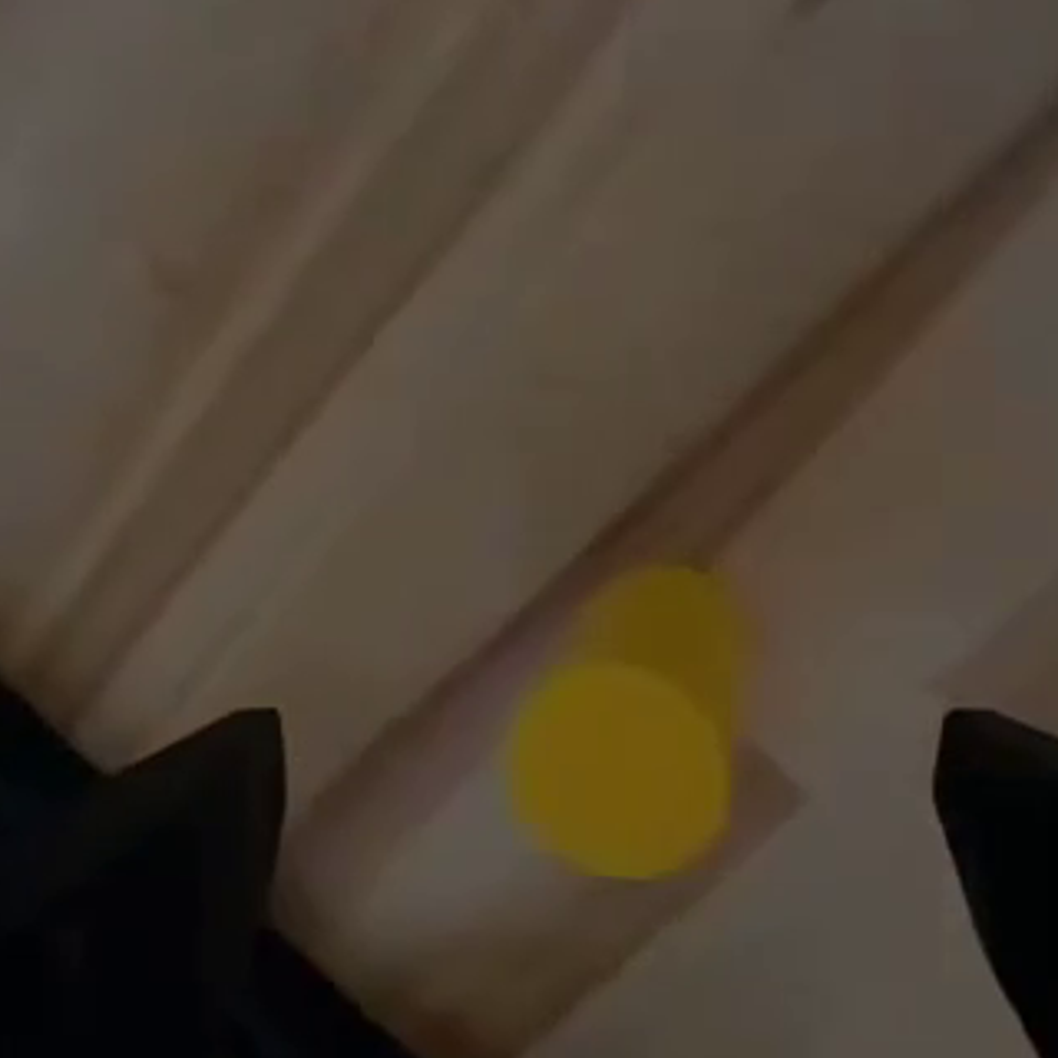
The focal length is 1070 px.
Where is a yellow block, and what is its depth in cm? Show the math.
Position in the image: (619, 755)
Edges: (521, 710), (731, 731)
Apparent size = sqrt((731 - 521)^2 + (731 - 710)^2) = 211 px
Actual size: about 2.6 cm
Depth = focal length * actual size / apparent size = 1070 * 2.6 / 211 = 13.2 cm
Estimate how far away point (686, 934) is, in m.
0.196
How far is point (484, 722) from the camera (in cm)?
19.5
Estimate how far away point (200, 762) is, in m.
0.093
